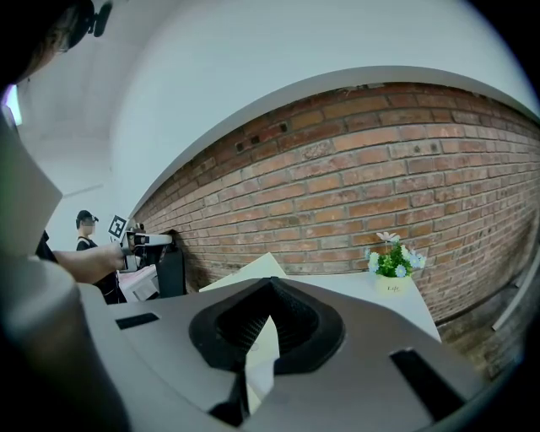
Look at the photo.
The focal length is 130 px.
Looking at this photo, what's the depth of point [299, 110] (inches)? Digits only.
15
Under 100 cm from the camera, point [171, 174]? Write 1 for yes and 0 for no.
1
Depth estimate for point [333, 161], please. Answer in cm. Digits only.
39
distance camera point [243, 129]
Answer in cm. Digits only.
46
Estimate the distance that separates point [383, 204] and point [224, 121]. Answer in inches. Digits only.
24
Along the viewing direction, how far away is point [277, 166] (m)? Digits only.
0.47
